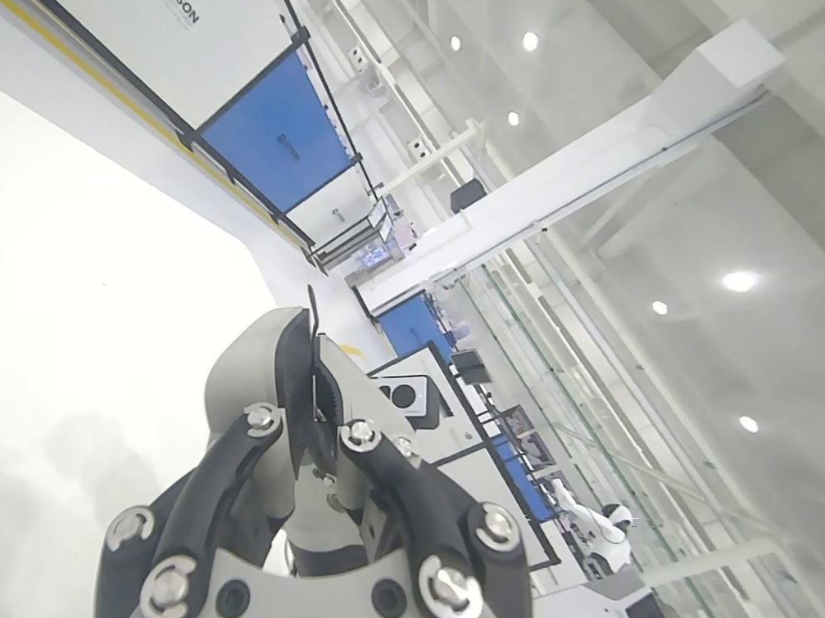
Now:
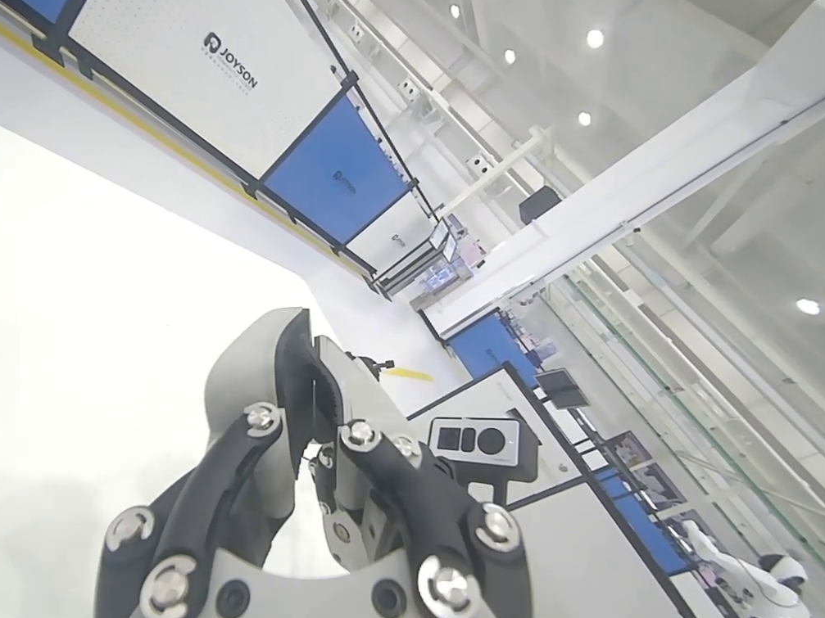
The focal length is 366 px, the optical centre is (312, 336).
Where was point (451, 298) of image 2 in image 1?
[383, 277]
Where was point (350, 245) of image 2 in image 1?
[290, 215]
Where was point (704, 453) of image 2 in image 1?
[572, 424]
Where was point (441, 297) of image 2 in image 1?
[375, 275]
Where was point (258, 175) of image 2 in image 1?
[195, 125]
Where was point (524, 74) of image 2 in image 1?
[466, 63]
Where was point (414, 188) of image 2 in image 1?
[357, 163]
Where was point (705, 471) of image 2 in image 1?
[572, 439]
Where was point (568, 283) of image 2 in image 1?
[485, 272]
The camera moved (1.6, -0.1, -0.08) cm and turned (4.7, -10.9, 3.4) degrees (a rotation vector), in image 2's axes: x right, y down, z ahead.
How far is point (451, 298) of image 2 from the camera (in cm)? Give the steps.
Same point in image 1: (383, 277)
Lens distortion: small
Without the rotation = (383, 277) rotated by (-4.7, 10.9, -3.4) degrees = (455, 299)
Parallax in x = 455 - 451 = 4 px, too small to triangulate
Depth: about 404.2 cm
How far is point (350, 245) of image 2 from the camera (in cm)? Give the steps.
Same point in image 1: (290, 215)
Lens distortion: small
Without the rotation = (290, 215) rotated by (-4.7, 10.9, -3.4) degrees = (353, 246)
Parallax in x = 353 - 350 = 3 px, too small to triangulate
Depth: about 357.1 cm
